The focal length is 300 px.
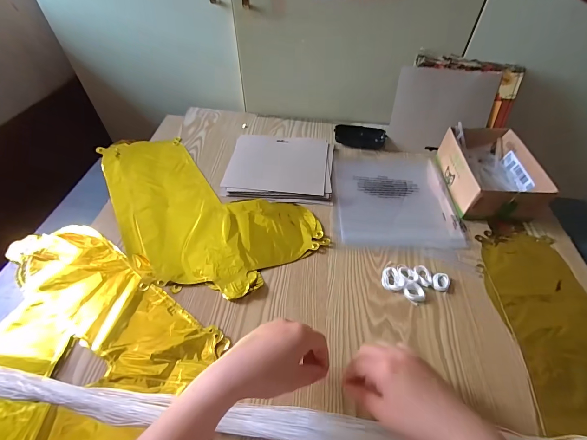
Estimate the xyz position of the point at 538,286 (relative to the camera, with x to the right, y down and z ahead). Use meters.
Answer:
(0.362, 0.098, 0.439)

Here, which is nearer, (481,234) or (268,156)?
(481,234)

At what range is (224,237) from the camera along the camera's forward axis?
19.20 inches

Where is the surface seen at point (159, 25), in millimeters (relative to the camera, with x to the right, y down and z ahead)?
(-388, -564, 863)

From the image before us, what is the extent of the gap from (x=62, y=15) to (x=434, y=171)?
3.234ft

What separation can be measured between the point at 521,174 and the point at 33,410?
796mm

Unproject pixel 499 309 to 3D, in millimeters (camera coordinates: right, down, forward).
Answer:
(290, 126, 417)

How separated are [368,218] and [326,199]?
3.28 inches

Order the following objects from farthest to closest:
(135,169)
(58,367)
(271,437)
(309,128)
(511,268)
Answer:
1. (309,128)
2. (135,169)
3. (511,268)
4. (58,367)
5. (271,437)

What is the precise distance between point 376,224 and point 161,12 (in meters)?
0.853

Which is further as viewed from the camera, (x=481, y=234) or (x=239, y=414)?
(x=481, y=234)

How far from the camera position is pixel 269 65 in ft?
2.192

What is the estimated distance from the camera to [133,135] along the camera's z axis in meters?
1.003

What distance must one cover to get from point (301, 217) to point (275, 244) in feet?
0.235

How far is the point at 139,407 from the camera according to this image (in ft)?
1.066

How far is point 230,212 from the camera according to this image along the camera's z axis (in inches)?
20.80

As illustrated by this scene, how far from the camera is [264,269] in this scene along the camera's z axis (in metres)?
0.452

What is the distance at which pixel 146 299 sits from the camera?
413mm

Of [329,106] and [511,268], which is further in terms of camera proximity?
[329,106]

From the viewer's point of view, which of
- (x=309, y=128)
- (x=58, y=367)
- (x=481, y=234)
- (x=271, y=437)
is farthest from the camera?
(x=309, y=128)

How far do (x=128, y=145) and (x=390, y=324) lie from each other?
60.8 centimetres

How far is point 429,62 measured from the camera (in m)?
0.592

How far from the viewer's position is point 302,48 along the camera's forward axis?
2.171 feet
